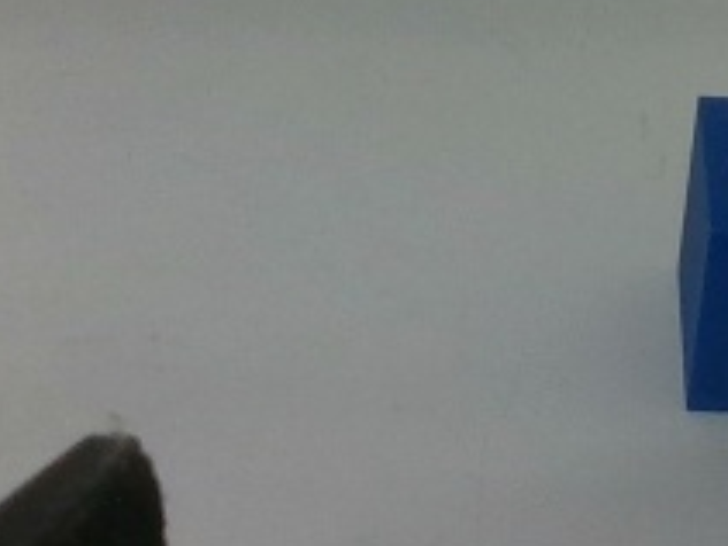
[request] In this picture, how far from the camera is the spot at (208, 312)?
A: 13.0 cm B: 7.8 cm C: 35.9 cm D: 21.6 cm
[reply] C
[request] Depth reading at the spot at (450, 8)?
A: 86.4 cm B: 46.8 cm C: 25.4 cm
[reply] B
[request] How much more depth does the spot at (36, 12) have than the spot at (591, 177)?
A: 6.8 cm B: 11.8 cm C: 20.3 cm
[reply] A
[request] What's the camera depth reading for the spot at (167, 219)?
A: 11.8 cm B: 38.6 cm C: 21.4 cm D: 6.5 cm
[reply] B
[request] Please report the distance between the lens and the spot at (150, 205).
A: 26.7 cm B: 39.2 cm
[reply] B
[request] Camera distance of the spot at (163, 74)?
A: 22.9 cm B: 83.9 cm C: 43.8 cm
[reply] C
